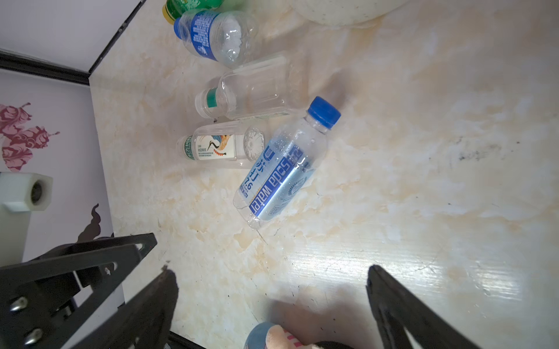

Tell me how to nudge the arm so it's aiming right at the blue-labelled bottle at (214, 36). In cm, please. left by 6.8cm, up by 11.2cm
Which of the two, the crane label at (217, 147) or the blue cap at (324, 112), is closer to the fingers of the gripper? the blue cap
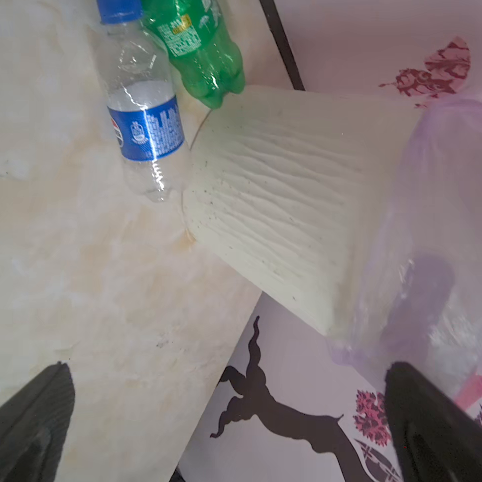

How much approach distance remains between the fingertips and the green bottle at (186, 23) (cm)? 21.9cm
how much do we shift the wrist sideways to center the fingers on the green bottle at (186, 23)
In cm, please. left by 2.6cm
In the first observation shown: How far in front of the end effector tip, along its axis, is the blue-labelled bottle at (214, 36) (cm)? 22.7cm
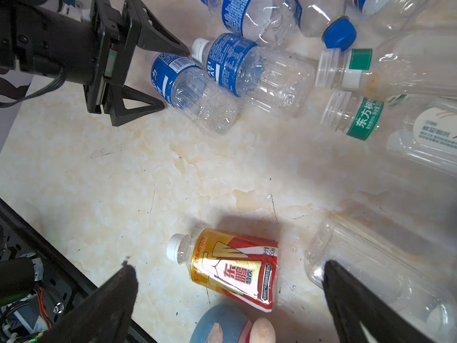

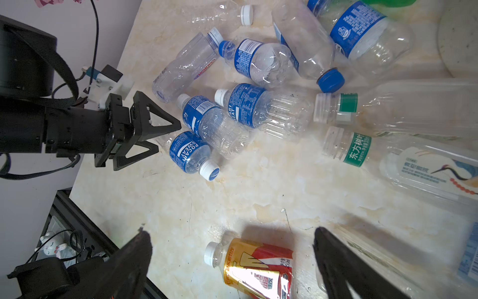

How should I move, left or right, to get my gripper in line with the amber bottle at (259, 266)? right
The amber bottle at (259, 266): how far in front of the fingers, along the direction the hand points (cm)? 6.4cm
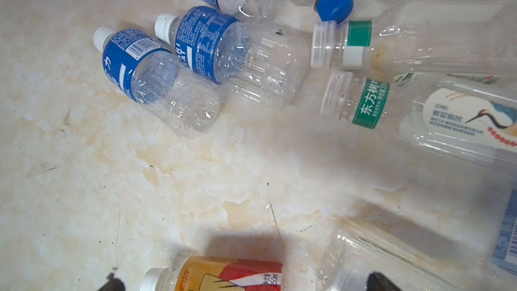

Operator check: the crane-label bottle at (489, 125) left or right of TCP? right
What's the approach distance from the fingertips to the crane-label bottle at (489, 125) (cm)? 9.5cm
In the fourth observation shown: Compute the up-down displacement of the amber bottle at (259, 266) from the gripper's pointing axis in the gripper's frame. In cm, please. down by 14.6cm
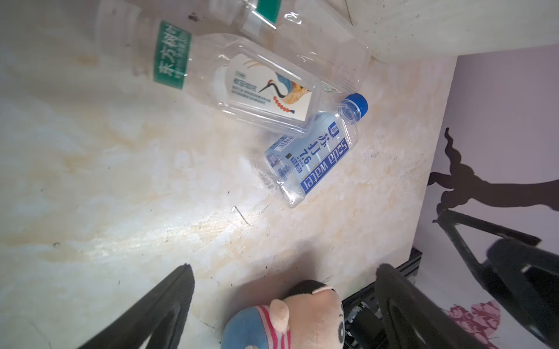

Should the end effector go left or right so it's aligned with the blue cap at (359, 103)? right
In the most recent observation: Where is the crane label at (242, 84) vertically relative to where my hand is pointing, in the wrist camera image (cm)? up by 7.3cm
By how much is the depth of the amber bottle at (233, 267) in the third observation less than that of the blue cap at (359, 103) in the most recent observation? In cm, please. 5.1cm
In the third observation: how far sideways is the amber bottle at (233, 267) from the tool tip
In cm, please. right by 0.6cm
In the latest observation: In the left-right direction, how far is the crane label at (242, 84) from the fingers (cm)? left by 2.8cm
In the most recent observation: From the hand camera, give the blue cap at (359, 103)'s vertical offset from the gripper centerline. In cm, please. up by 4.3cm
